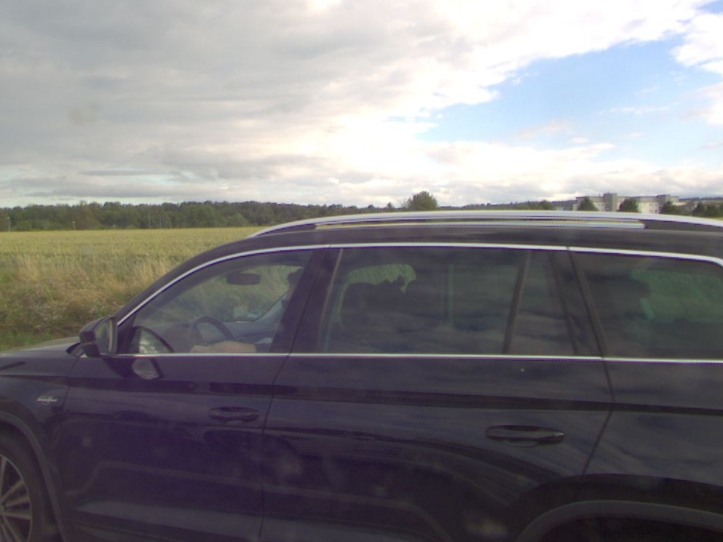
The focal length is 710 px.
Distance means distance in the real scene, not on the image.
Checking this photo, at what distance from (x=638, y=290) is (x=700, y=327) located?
0.25m

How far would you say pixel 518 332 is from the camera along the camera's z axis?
2483 mm

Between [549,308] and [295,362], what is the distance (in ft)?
6.62

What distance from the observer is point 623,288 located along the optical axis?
7.71ft

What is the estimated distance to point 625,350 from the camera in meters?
2.26

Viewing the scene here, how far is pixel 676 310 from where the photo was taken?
2.23 meters

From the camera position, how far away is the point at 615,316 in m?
2.31

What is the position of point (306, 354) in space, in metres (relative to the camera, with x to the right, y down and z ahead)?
(-0.32, 0.46, 4.06)

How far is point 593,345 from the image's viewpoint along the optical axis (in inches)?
87.5

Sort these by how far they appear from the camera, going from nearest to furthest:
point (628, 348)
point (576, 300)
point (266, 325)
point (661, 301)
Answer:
point (628, 348) → point (661, 301) → point (576, 300) → point (266, 325)

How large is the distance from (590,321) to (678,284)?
0.27 meters

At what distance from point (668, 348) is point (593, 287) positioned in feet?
1.08

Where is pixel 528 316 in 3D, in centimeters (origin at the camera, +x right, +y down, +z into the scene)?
(53, 14, 244)

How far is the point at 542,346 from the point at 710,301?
47 cm

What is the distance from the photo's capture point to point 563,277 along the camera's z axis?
2.37 metres

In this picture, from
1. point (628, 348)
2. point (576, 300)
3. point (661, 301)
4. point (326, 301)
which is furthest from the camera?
point (326, 301)

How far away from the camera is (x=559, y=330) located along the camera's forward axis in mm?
2404

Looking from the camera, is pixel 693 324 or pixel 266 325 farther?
pixel 266 325

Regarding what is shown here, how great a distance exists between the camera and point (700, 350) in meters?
2.18

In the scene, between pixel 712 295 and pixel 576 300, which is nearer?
pixel 712 295

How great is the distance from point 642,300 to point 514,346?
0.41 metres

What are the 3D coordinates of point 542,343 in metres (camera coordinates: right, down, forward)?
(0.56, 0.22, 2.38)
